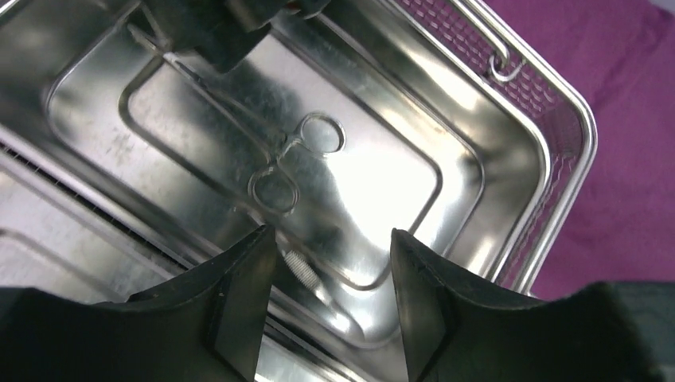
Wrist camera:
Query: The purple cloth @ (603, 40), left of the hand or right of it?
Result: right
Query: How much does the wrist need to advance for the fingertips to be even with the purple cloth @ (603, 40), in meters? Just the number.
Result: 0.194
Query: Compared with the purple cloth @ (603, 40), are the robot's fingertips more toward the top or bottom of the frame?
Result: bottom
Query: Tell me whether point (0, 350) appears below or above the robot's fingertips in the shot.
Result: below
